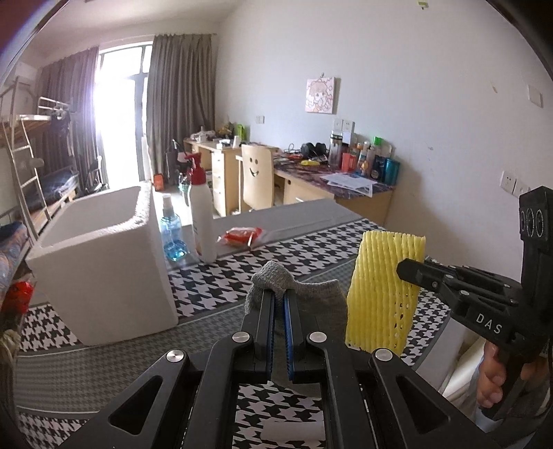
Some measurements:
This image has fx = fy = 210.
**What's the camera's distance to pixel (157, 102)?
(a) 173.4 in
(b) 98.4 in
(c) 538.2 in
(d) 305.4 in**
(b)

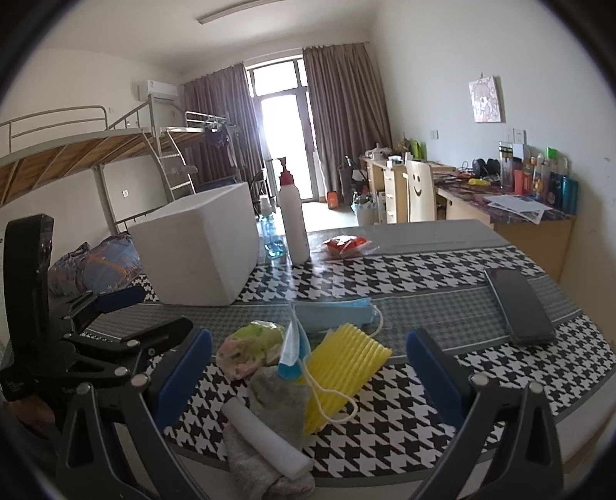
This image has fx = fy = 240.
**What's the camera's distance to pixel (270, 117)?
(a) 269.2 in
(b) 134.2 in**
(b)

